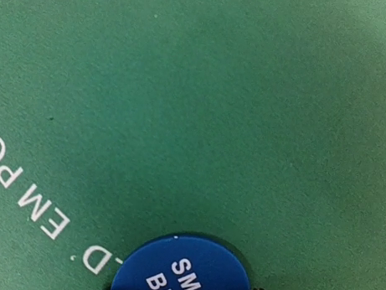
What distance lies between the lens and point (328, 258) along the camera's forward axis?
0.320 feet

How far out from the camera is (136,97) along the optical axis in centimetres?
9.0

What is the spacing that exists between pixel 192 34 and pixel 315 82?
0.047 metres

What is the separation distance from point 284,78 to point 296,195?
4.1 centimetres

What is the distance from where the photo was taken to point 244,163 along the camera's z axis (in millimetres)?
93

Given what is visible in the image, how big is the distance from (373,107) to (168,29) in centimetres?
8.3

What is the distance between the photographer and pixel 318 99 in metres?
0.096

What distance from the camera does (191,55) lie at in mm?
91

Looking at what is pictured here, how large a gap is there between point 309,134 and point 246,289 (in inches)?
2.27

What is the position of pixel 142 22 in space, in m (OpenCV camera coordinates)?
(-0.016, -0.041, 0.090)

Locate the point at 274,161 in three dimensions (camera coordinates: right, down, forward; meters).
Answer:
(0.027, 0.005, 0.095)

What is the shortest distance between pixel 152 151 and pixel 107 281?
4.8cm

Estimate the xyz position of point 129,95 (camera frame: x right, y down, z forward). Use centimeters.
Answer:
(-2.0, -1.6, 8.9)

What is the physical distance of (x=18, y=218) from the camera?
8.6cm

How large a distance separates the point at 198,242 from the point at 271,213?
1.07 inches

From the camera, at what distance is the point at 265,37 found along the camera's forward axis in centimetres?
9.4

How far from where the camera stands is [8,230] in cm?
8.5

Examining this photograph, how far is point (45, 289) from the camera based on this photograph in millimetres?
87
